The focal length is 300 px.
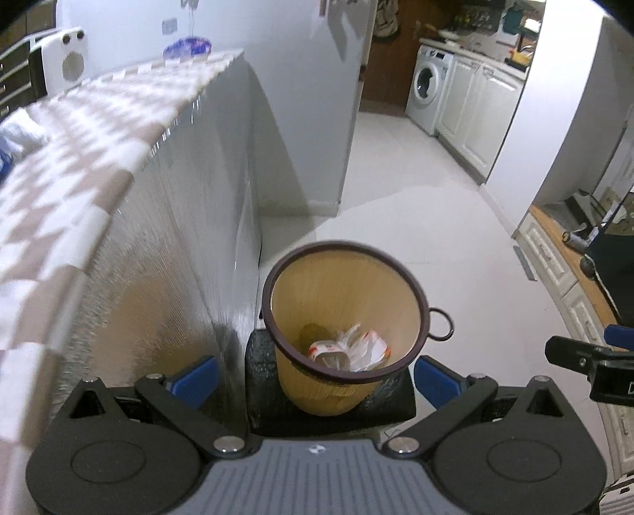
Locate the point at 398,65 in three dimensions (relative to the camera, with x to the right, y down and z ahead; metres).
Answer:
(0.842, -2.287, 2.301)

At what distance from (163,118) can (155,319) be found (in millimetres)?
174

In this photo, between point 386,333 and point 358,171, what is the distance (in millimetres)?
1344

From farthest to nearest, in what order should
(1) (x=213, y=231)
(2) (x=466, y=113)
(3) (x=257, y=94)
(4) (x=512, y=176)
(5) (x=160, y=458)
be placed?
(2) (x=466, y=113) > (4) (x=512, y=176) > (3) (x=257, y=94) > (1) (x=213, y=231) > (5) (x=160, y=458)

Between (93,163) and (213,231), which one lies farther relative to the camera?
(213,231)

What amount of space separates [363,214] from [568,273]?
1.08 m

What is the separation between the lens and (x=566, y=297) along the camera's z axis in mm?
1067

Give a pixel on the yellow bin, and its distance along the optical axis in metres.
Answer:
(341, 317), 0.602 metres

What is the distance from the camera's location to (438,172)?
177.0 cm

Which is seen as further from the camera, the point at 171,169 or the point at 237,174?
the point at 237,174

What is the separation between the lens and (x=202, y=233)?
0.34 meters

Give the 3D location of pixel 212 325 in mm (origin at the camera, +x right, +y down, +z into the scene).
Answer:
(-137, 47, 373)

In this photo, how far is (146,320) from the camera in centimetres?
17.3

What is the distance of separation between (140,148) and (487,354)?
115.3 cm

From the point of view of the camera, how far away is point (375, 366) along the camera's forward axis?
51.8 centimetres

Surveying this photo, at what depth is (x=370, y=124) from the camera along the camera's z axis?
2195 millimetres

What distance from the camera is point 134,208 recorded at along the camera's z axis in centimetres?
15.3

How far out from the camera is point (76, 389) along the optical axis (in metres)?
0.07
